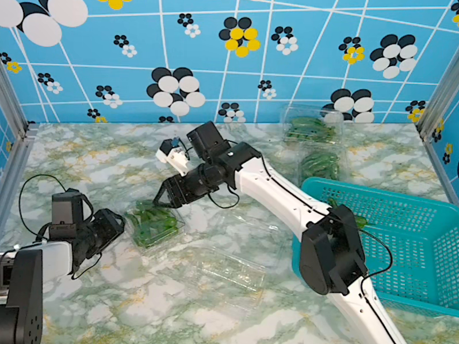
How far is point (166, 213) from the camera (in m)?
0.983
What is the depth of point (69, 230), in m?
0.775
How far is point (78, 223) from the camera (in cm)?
80.2
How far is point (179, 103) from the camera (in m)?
1.210
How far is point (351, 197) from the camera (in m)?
0.974
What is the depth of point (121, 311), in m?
0.893
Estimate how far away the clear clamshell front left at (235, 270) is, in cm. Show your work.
Physical size ≈ 15.8 cm
Edges: (203, 255), (267, 285)
Size in the image = √((267 − 203)² + (285 − 255)²) = 71 px
Focal length ≈ 420 px
Distance = focal length × physical size / size in the image = 420 × 15.8 / 71 = 93.5 cm
